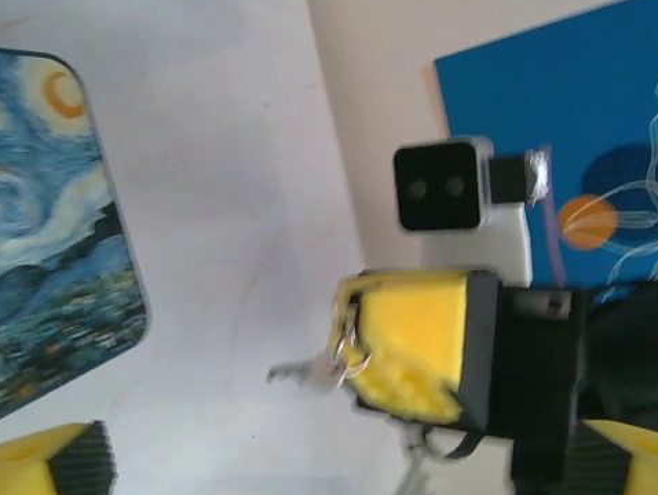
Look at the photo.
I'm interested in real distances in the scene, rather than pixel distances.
Query: Measure the straight-line distance from the point at (135,371) to the point at (288,232).
Result: 23.1 centimeters.
Query: Compute the depth of the point at (156,229) in camera coordinates.
Result: 36.6 centimeters.
Query: checking depth order, the point at (342,334) or the point at (288,232) nearer the camera?
Result: The point at (342,334).
Query: In this picture, how far from the camera is the point at (135,371)?
Result: 33.0 centimeters.
Query: am i right that the point at (578,71) is further from camera than the point at (450,406)
Result: Yes.
